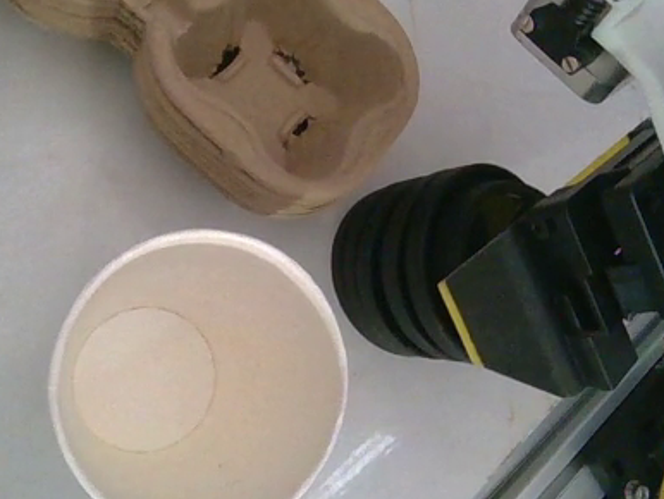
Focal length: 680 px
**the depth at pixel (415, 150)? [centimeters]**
37.6 cm

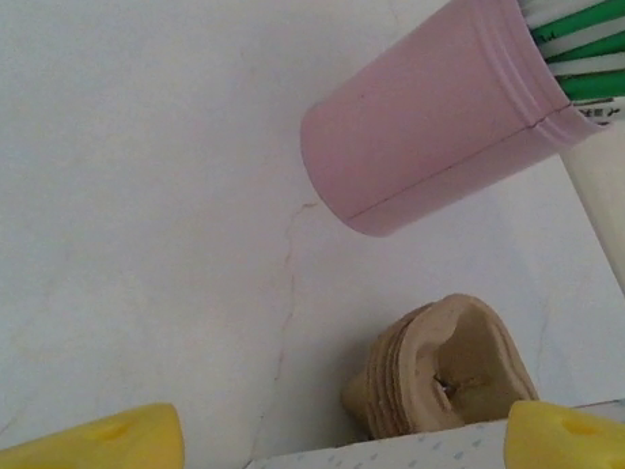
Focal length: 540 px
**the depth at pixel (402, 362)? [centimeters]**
23.9 cm

